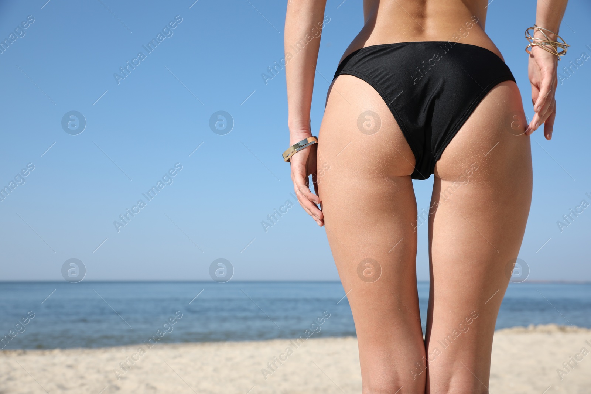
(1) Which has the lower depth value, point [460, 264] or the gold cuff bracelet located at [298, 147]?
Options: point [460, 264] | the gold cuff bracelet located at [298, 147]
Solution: point [460, 264]
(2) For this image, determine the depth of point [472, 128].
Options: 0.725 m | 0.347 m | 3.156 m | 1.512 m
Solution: 0.725 m
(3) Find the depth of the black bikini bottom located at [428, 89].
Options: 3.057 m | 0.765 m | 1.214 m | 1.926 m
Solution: 0.765 m
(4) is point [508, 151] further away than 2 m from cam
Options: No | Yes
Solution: No
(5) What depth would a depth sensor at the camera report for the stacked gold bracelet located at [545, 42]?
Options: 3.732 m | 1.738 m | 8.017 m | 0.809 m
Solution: 0.809 m
